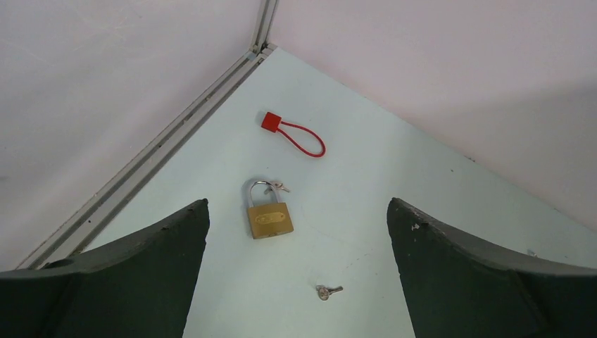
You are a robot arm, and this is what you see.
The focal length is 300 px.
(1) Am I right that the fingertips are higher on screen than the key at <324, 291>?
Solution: yes
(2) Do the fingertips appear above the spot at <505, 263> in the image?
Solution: yes
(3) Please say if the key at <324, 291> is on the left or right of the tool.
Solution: right
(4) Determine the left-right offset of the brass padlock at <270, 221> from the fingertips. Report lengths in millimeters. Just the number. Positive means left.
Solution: +45
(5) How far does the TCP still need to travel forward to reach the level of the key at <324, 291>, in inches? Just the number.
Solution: 2.9
